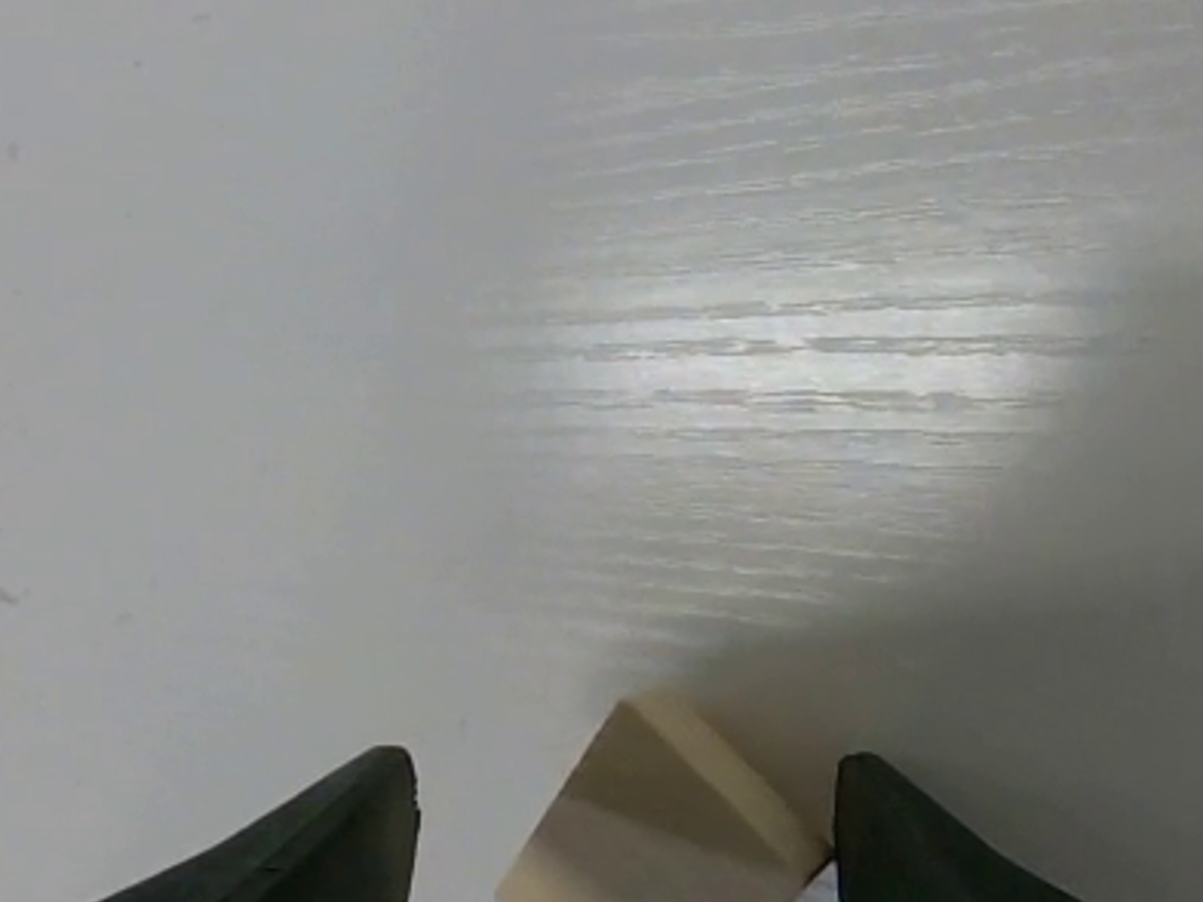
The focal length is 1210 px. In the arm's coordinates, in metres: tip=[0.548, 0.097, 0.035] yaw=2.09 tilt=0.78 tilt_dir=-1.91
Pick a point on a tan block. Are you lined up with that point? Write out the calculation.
Tan block: at (664, 854)
Going straight down, the gripper lands at: (628, 773)
Gap right in the picture ≈ 0.005 m
Gap up in the picture ≈ -0.009 m
Picture right, in the arm's axes = (cos(yaw), sin(yaw)) = (cos(2.09), sin(2.09)) = (-0.496, 0.868)
Picture up, in the arm's axes = (-sin(yaw), cos(yaw)) = (-0.868, -0.496)
Move = gap right × picture right + gap up × picture up = 0.005 × (-0.496, 0.868) + (-0.009) × (-0.868, -0.496) = (0.005, 0.009) m
Target = tip + move = (0.548, 0.097) + (0.005, 0.009) = (0.553, 0.106) m
Distance to move = √(0.005² + 0.009²) = 0.010 m
Lined up (within 0.02 m)? 0.010 < 0.02, so yes
